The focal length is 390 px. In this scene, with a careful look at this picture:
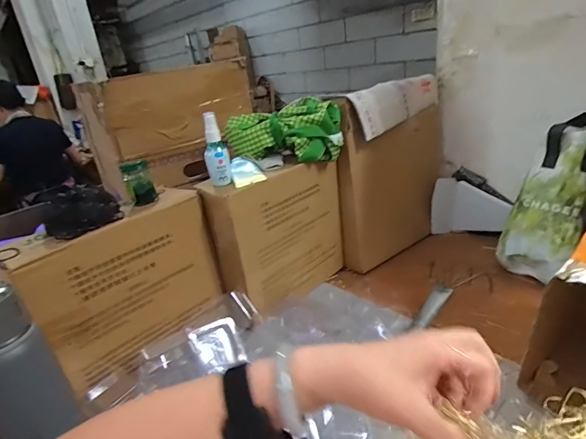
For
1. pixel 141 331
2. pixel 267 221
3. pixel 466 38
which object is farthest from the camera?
pixel 466 38

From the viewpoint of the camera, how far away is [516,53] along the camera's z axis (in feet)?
2.645

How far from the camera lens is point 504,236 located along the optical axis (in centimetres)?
78.0

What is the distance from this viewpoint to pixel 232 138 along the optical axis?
0.767m

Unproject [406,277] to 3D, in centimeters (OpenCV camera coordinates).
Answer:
(24.2, 12.4, 82.3)

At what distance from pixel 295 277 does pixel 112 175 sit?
0.631 meters

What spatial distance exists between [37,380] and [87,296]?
4.72 inches

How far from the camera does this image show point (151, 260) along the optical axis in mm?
611

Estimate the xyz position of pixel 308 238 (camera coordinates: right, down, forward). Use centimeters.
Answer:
(3.1, 3.8, 78.3)

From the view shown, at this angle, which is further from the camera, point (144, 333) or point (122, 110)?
point (122, 110)

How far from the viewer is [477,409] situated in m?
0.267

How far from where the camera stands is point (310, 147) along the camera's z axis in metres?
0.713

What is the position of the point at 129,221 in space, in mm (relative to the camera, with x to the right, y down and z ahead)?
(-243, 3, 574)

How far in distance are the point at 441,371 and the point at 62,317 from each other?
1.621 ft

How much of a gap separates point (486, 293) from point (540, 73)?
469 millimetres

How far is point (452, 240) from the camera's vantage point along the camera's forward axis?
95.5 centimetres

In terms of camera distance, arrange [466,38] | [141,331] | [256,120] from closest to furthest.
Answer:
[141,331]
[256,120]
[466,38]

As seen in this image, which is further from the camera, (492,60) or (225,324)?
(492,60)

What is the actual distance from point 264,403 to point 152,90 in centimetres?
69.1

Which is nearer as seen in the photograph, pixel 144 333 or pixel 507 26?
pixel 144 333

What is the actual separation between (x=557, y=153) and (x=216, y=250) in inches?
25.71

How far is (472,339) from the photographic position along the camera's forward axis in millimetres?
300

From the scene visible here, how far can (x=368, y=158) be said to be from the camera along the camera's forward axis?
2.585ft
